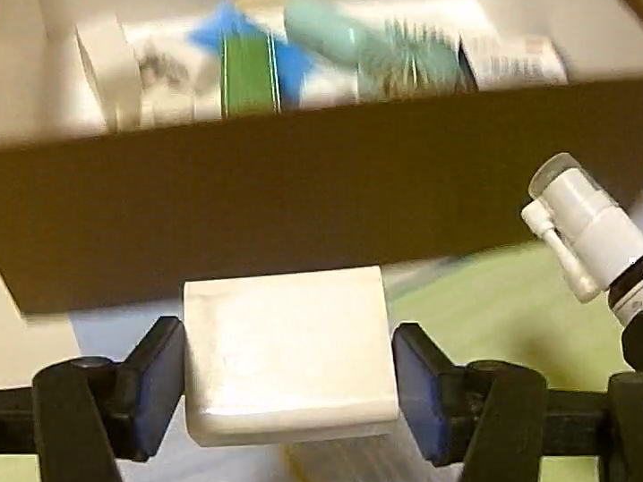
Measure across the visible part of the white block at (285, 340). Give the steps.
Actual span ≈ 4.0 cm
Edge pixels: (280, 275), (295, 442)
Span in the image = sqrt((295 - 280)^2 + (442 - 275)^2) = 168 px
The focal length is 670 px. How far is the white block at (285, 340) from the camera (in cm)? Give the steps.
Depth = focal length * actual span / span in the image = 670 * 4.0 / 168 = 16.0 cm
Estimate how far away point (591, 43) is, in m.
0.370
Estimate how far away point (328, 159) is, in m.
0.267
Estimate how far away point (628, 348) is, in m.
0.166
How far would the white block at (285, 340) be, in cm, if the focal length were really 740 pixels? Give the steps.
Depth = focal length * actual span / span in the image = 740 * 4.0 / 168 = 17.6 cm
